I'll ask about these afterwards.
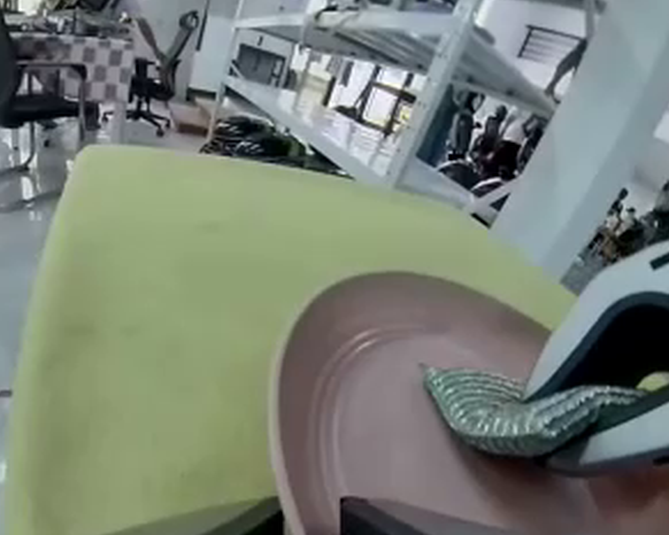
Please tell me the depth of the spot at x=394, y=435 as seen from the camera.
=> 14.7 cm
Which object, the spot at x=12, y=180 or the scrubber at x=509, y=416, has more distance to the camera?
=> the spot at x=12, y=180
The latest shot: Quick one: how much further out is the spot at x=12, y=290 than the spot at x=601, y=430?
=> 81.7 cm
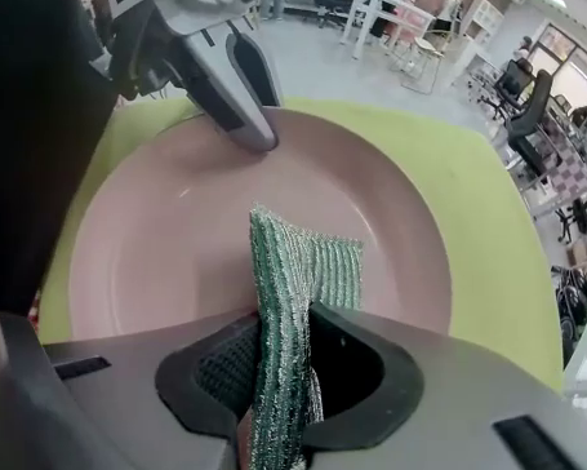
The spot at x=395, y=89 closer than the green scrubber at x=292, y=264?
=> no
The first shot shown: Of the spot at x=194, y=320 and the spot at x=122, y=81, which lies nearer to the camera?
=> the spot at x=194, y=320
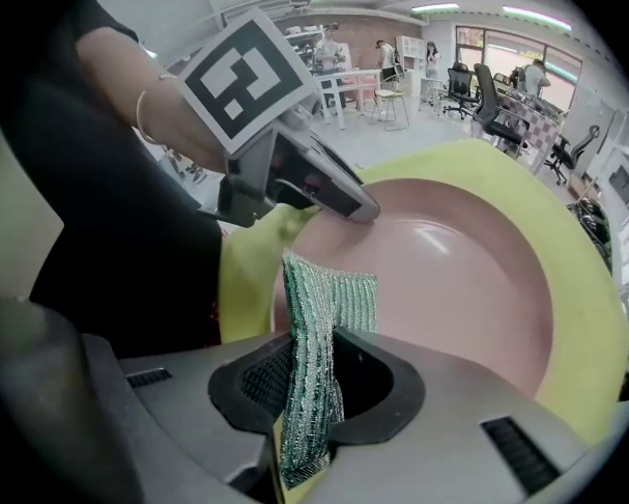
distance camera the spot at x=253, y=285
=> 18.0 cm
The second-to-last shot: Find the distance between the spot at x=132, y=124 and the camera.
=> 15.7 cm
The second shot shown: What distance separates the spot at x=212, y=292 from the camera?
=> 12.8 cm
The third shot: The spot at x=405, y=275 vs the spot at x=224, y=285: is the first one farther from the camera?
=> no
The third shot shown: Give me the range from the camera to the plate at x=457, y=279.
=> 12.3 cm
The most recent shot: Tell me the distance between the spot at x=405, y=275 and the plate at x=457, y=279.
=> 5.7 cm
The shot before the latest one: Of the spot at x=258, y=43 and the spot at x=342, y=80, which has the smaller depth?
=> the spot at x=258, y=43
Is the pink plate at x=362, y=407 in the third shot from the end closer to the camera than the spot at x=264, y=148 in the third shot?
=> no
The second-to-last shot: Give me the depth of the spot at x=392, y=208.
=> 14.7 cm
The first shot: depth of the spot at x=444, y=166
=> 165.8 cm
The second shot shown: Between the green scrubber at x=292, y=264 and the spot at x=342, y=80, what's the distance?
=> 210.3 cm
